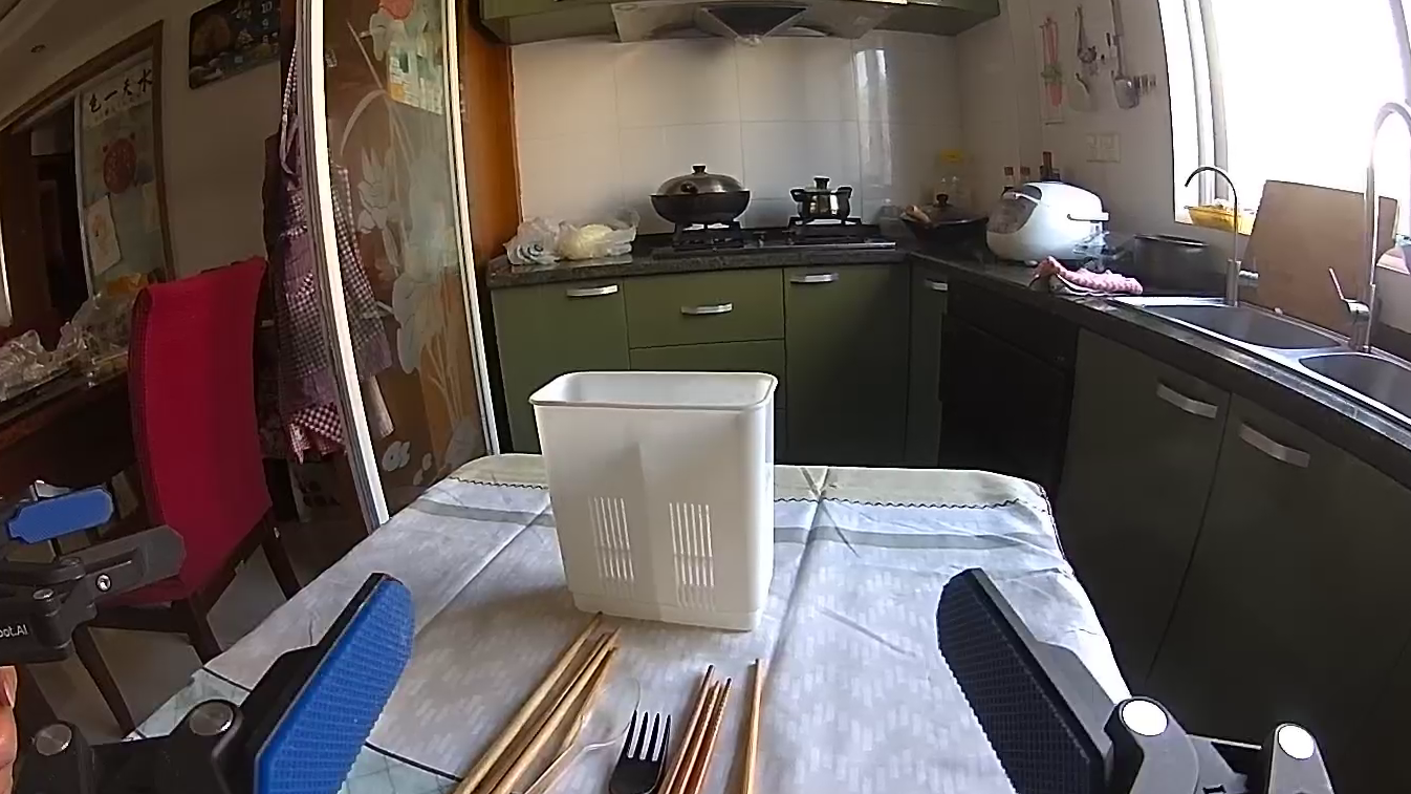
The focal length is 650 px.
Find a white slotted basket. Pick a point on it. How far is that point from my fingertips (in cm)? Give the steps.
Where the fingertips would meet: pixel (672, 583), depth ≈ 12.9 cm
White slotted basket: pixel (658, 463), depth ≈ 37.0 cm
Ahead = object depth - fingertip depth = 37.0 - 12.9 = 24.1 cm
Right of the fingertips ≈ -0.6 cm
Down from the fingertips ≈ -0.3 cm
Distance = √(ahead² + right² + down²) = √(24.1² + (-0.6)² + (-0.3)²) = 24.1 cm
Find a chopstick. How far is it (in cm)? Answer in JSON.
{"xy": [704, 690], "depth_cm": 34.7}
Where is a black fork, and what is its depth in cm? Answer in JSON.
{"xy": [641, 760], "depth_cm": 30.0}
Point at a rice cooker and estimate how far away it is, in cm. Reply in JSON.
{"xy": [1037, 221], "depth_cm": 136.0}
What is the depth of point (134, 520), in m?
1.129
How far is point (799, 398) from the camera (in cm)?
197.1
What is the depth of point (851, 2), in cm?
167.2
